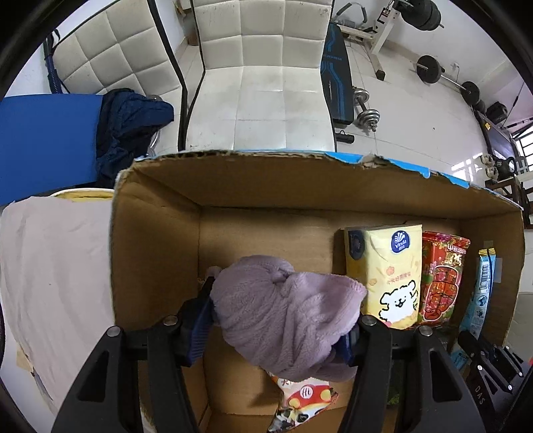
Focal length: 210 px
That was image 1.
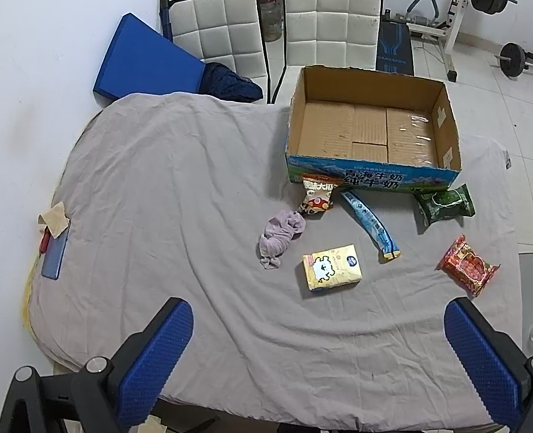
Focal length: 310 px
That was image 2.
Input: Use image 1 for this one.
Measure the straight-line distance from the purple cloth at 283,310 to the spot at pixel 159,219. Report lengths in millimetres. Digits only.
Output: 82
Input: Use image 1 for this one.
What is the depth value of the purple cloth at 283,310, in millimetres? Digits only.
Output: 76
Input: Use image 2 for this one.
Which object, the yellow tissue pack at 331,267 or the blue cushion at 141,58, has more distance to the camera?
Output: blue cushion
